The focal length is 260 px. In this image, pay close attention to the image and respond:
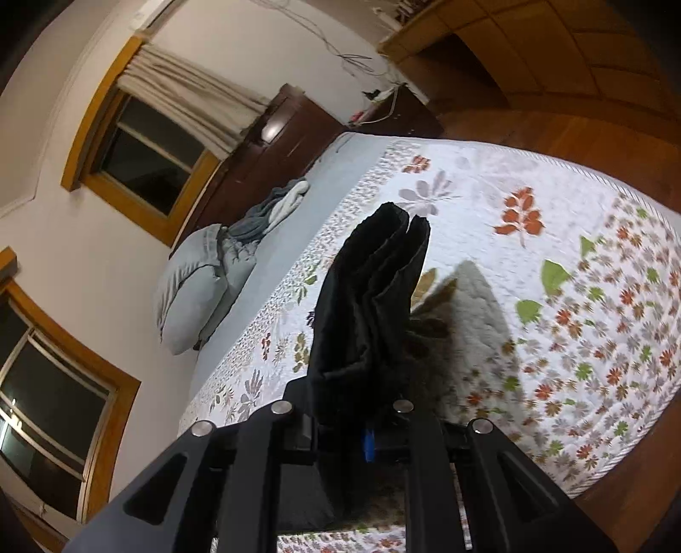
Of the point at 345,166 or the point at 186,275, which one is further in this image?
the point at 186,275

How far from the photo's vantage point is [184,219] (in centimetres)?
199.8

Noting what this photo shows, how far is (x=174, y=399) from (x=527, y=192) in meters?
2.347

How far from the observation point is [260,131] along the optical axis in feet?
5.494

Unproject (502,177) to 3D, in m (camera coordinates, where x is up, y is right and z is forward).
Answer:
(0.154, 0.223, 0.284)

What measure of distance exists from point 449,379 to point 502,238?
6.43 inches

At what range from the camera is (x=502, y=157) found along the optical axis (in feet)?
0.977

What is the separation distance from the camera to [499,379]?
0.177m

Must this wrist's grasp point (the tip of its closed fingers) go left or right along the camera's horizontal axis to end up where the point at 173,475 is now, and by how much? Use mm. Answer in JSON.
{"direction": "left", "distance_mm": 43}

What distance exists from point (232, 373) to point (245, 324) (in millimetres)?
221

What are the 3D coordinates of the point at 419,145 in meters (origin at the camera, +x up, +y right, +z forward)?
(0.350, 0.195, 0.543)

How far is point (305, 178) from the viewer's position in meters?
1.676

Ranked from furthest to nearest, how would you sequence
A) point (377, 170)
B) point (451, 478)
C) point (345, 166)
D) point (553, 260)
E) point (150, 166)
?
point (150, 166) > point (345, 166) > point (377, 170) > point (553, 260) > point (451, 478)

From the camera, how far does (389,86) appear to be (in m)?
1.639

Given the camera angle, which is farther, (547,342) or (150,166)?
(150,166)

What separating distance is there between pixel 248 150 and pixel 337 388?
2113 millimetres

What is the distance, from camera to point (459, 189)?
347 millimetres

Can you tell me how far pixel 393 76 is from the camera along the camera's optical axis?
1.604 metres

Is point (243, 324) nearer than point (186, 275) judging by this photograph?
Yes

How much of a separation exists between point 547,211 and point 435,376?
21.3 cm

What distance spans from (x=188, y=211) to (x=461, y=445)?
246.7cm

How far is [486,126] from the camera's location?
3.850 feet

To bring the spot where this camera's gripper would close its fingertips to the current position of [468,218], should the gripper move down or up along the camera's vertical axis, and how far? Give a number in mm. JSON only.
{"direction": "up", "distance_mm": 131}

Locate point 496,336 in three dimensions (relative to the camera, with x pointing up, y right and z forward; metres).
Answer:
(-0.042, 0.140, 0.200)

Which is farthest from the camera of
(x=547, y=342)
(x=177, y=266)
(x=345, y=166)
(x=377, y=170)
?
(x=177, y=266)

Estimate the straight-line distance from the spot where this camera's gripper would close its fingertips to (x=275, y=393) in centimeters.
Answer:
43.5

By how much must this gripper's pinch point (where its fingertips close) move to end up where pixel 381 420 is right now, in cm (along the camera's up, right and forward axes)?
(-0.4, 1.2, -5.7)
